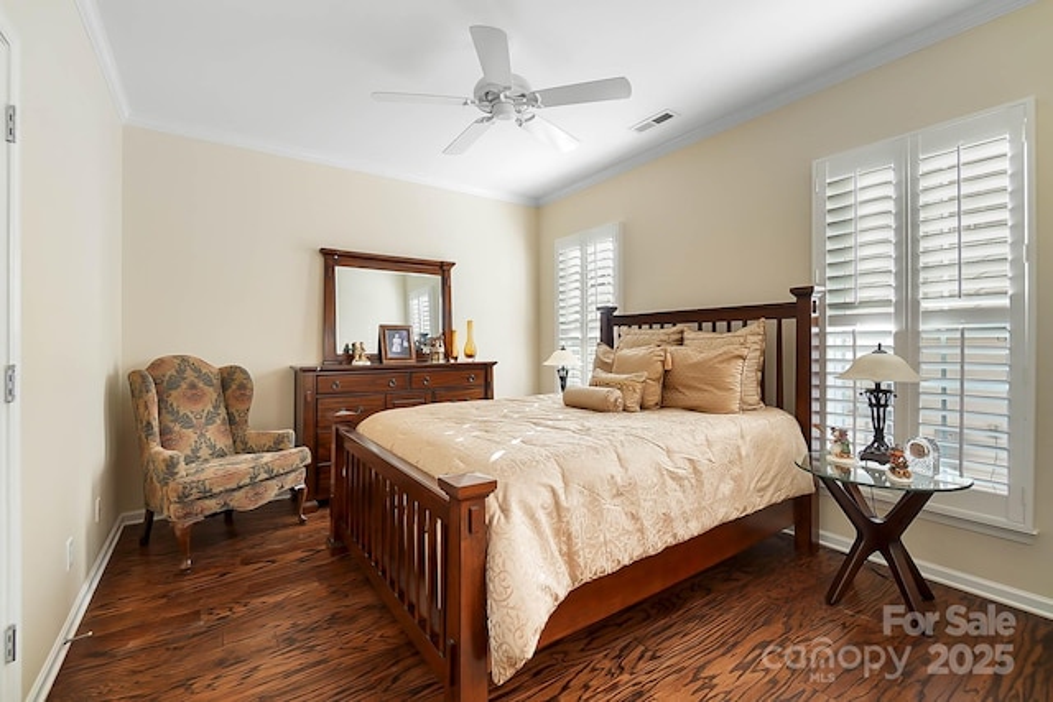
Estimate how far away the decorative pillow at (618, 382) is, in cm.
302.8
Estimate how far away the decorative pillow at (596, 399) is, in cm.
297.9
